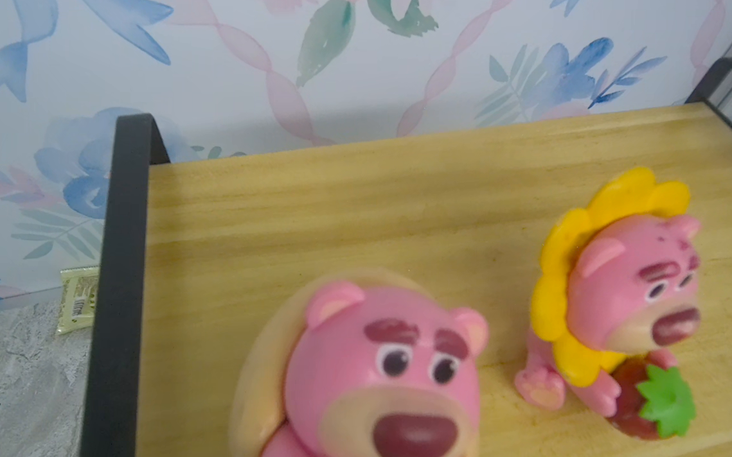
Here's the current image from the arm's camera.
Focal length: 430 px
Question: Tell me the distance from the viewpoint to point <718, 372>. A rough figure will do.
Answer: 15 cm

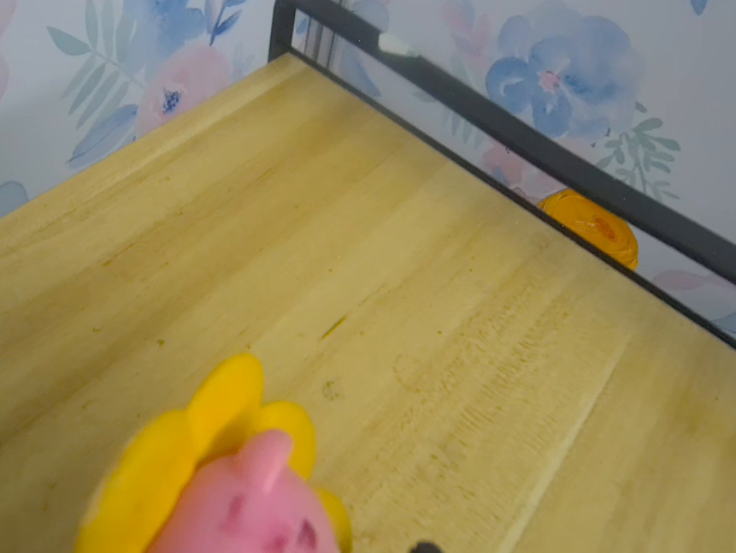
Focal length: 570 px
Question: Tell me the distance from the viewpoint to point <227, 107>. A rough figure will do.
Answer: 19 cm

